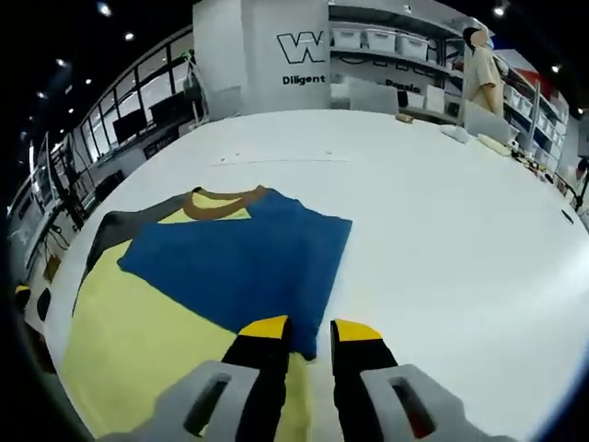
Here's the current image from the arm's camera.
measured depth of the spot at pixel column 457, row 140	51.0 centimetres.
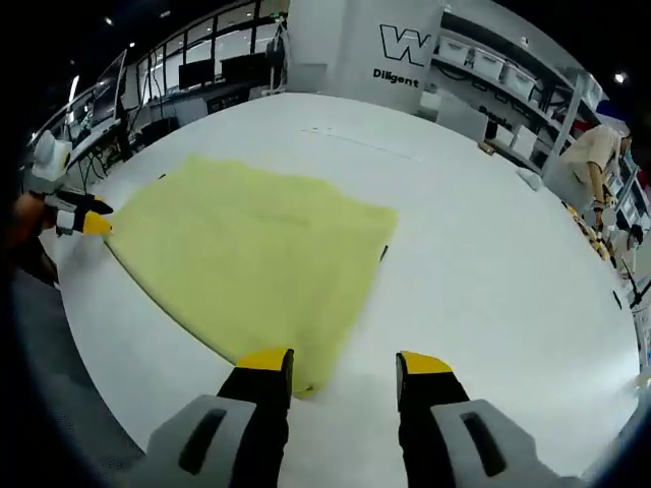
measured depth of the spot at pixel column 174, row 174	27.1 centimetres.
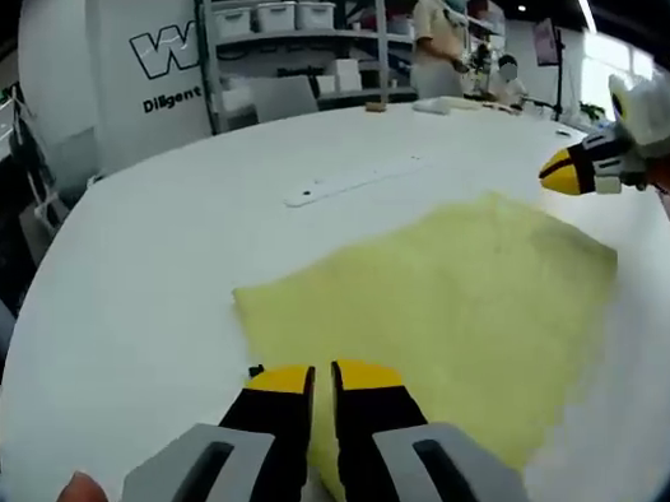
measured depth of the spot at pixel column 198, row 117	194.5 centimetres.
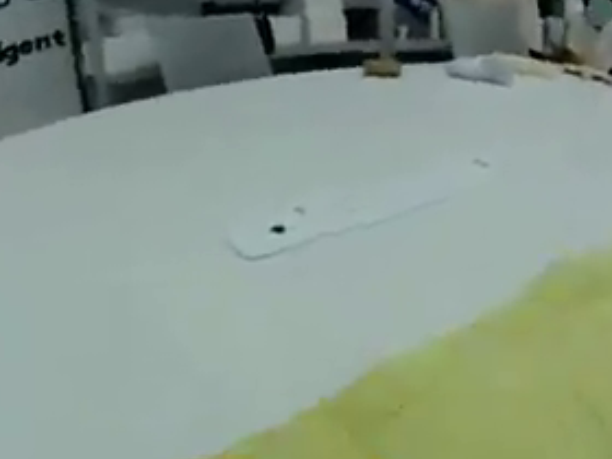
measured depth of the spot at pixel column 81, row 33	197.4 centimetres.
